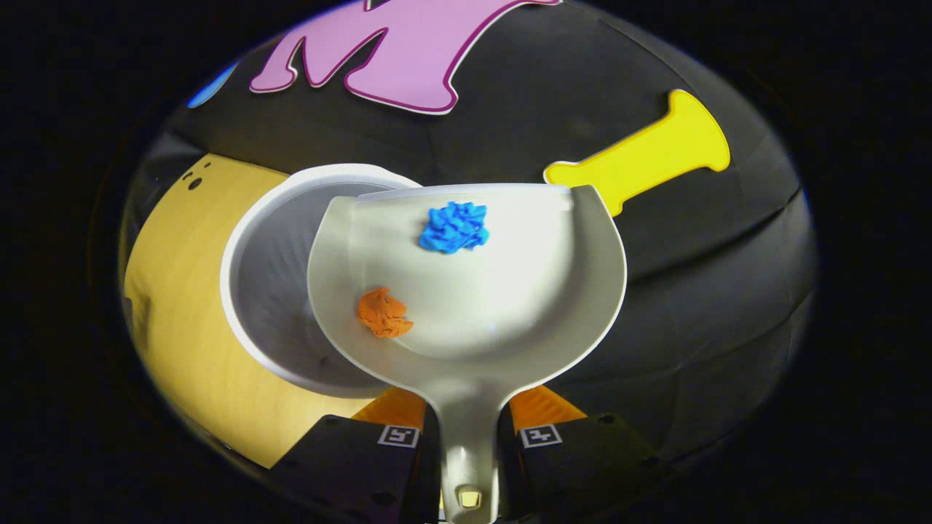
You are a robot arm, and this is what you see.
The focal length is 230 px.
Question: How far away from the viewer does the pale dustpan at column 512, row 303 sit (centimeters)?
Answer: 15.4 centimeters

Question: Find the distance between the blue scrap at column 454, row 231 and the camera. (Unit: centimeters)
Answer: 16.4 centimeters

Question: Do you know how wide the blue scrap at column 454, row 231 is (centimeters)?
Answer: 4.3 centimeters

